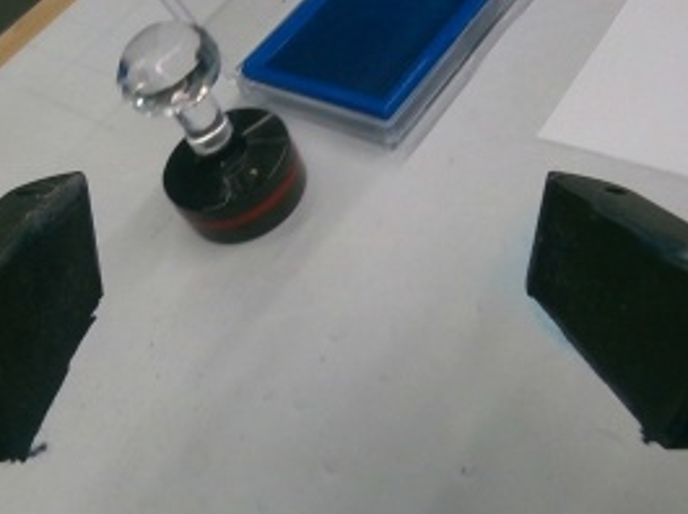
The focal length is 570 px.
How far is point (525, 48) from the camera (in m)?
0.22
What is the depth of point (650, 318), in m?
0.08
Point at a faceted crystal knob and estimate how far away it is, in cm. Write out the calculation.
Location: (170, 68)
Endpoints: (137, 36), (233, 131)
Size in the image = √((233 - 137)² + (131 - 36)²) = 135 px
Physical size ≈ 4.5 cm
Distance from the camera = focal length × physical size / size in the image = 570 × 4.5 / 135 = 19.0 cm
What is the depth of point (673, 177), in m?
0.17
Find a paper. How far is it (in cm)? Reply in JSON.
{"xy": [676, 105], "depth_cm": 18.5}
